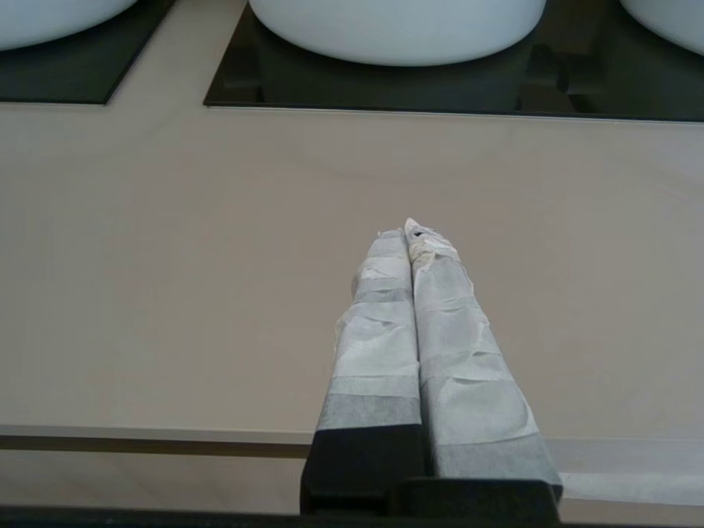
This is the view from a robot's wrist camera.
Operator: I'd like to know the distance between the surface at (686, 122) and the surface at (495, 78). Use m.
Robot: 0.161 m
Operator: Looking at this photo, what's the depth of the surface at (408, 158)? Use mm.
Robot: 357 mm
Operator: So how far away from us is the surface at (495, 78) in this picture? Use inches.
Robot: 16.3 in
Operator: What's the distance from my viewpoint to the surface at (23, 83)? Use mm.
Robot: 421 mm
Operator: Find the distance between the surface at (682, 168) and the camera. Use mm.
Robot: 344 mm
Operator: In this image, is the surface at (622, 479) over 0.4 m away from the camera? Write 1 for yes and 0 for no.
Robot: 0
